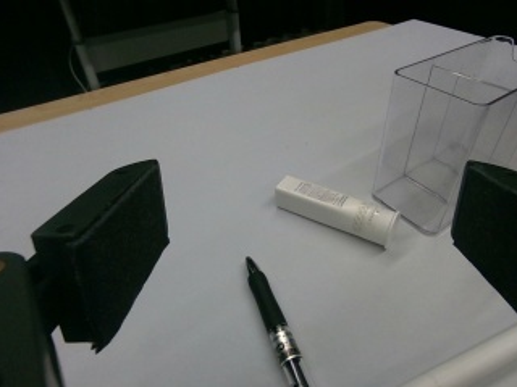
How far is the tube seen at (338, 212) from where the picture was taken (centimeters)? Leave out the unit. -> 23.9
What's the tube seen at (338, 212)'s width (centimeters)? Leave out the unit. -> 2.4
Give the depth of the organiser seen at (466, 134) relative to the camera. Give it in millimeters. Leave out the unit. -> 192
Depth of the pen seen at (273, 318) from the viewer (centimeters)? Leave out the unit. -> 18.9
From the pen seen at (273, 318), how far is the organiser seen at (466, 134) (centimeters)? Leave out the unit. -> 14.6
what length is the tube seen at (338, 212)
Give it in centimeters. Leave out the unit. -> 8.8
